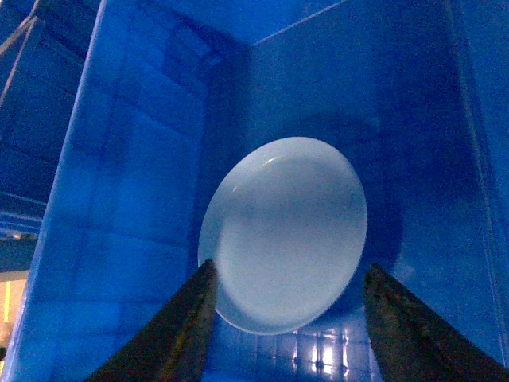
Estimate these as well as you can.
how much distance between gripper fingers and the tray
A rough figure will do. Approximately 9 in.
